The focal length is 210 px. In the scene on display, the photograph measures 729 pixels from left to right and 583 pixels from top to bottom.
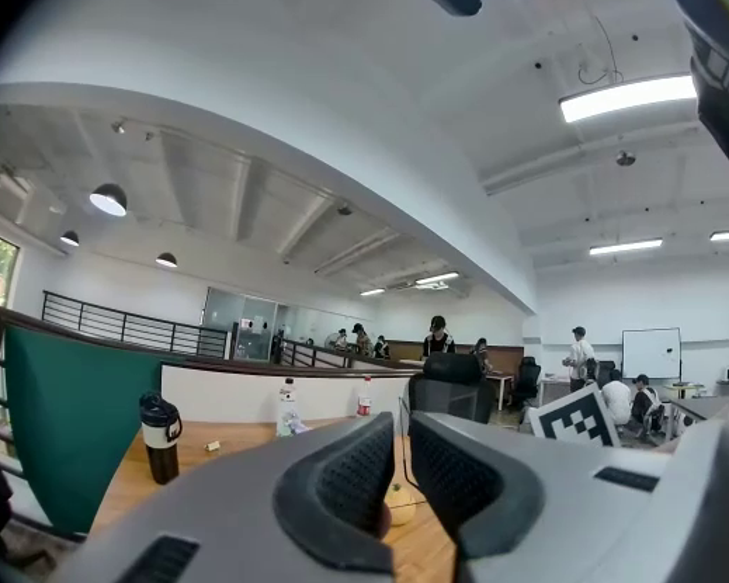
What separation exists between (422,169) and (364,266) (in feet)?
12.947

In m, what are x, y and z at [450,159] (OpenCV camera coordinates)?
(0.893, -1.484, 2.036)

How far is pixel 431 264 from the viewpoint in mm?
4756

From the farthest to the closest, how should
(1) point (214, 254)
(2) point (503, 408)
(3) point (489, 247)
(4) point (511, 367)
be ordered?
(1) point (214, 254), (4) point (511, 367), (2) point (503, 408), (3) point (489, 247)

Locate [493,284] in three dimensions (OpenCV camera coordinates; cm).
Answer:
(169.8, -12.0, 248.6)

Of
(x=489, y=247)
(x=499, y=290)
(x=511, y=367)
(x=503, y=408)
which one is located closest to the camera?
(x=489, y=247)

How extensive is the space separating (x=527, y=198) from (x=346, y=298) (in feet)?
14.982

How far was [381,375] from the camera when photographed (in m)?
1.129

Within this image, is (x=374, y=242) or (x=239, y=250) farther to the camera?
(x=239, y=250)

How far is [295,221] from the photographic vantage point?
14.764 ft

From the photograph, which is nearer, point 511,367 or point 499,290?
point 499,290

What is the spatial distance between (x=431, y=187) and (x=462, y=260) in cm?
79.7

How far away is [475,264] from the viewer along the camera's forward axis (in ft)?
6.827

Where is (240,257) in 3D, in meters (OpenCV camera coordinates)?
(-3.192, -0.898, 5.213)

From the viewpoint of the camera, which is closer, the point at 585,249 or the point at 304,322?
the point at 585,249

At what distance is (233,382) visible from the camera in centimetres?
73.0

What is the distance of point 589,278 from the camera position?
2849mm

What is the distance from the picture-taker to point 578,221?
2400mm

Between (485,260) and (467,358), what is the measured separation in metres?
1.581

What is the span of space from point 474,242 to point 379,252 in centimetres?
288.7

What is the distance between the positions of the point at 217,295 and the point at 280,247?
205.6 centimetres

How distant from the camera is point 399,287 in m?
5.250

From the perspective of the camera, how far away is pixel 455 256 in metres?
1.979
